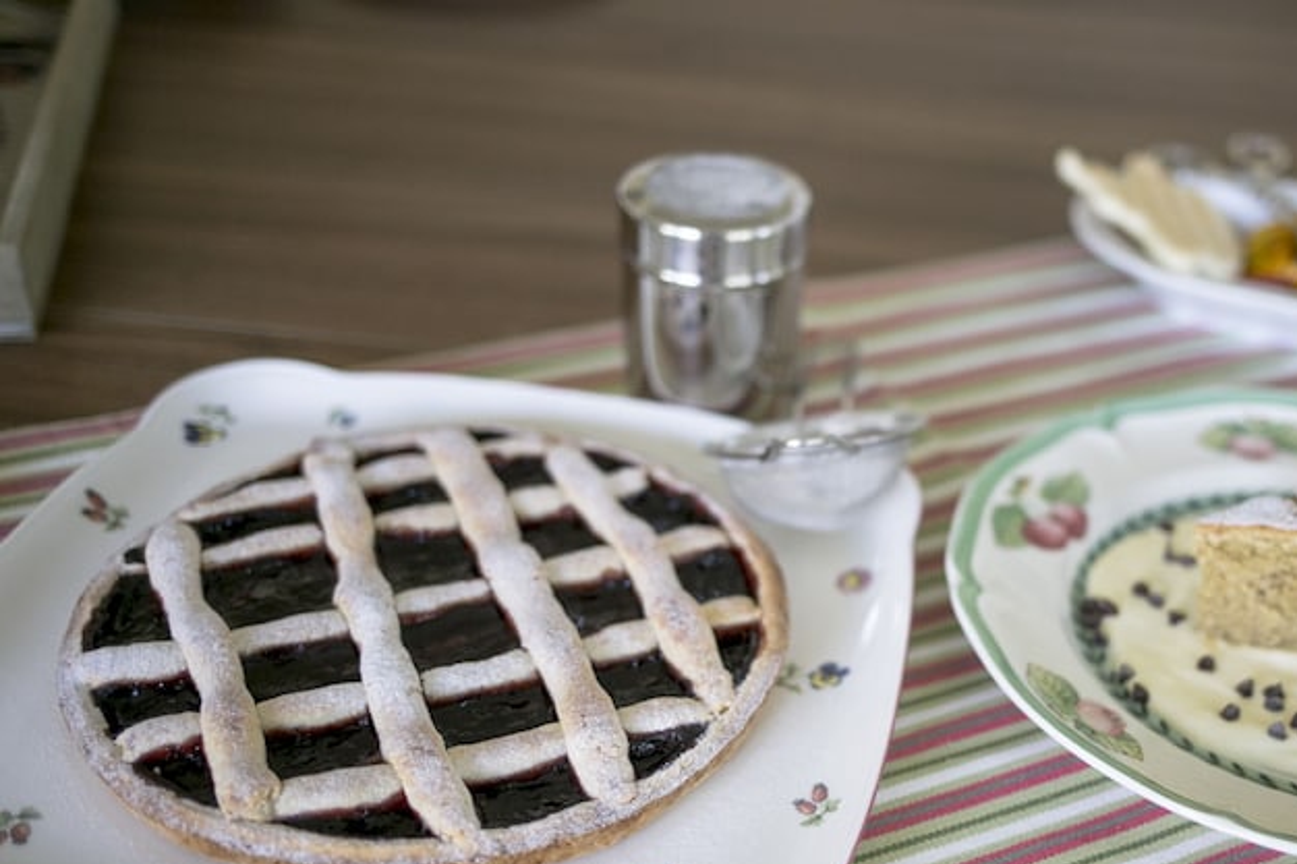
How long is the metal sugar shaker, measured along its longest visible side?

~98 mm

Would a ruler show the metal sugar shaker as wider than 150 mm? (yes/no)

no

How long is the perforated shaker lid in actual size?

~69 mm

